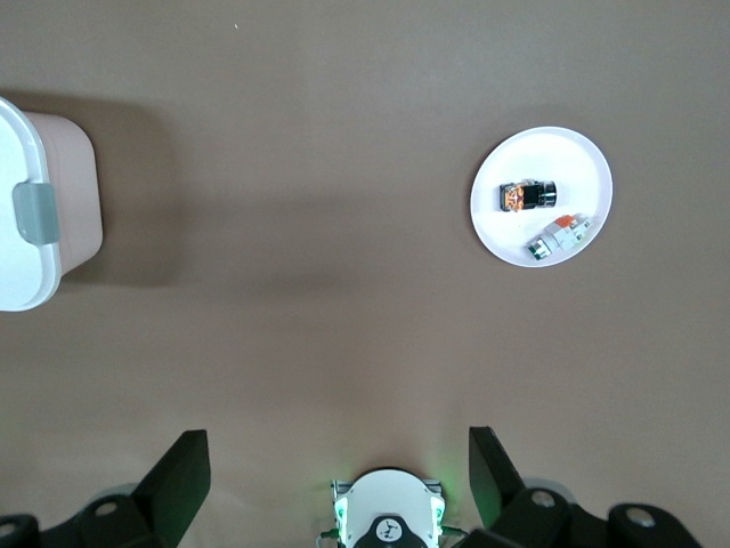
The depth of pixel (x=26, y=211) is 46.0cm.
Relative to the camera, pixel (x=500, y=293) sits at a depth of 64.0cm.
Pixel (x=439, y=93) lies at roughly 55.7cm from the camera.
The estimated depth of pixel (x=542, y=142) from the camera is 56.6cm.
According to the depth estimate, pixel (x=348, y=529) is 68.7cm from the camera.
